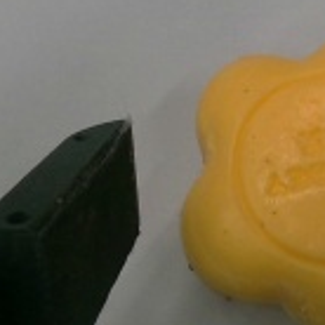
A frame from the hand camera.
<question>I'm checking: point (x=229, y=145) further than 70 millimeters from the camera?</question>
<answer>Yep.</answer>
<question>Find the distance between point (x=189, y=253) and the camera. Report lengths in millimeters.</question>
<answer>Relative to the camera, point (x=189, y=253) sits at a depth of 103 millimeters.</answer>
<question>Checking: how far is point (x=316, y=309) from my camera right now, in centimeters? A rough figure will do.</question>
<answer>Relative to the camera, point (x=316, y=309) sits at a depth of 9 centimeters.</answer>
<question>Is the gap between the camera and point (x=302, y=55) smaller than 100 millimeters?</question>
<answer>Nope.</answer>
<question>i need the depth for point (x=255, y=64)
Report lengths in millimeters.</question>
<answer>Along the camera's viewing axis, point (x=255, y=64) is 108 millimeters out.</answer>
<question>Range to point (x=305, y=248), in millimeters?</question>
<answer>In camera coordinates, point (x=305, y=248) has a depth of 91 millimeters.</answer>
